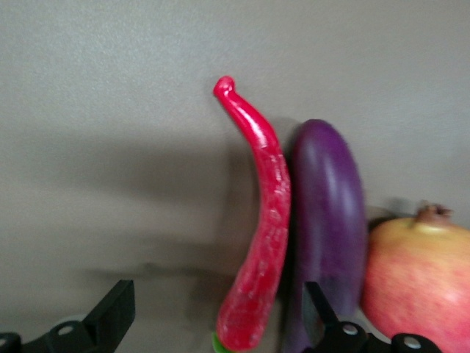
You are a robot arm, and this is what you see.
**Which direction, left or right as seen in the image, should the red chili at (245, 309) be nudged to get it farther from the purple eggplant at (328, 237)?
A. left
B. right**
A. left

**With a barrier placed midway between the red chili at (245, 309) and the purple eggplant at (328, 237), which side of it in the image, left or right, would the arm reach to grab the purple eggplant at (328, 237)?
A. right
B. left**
A. right

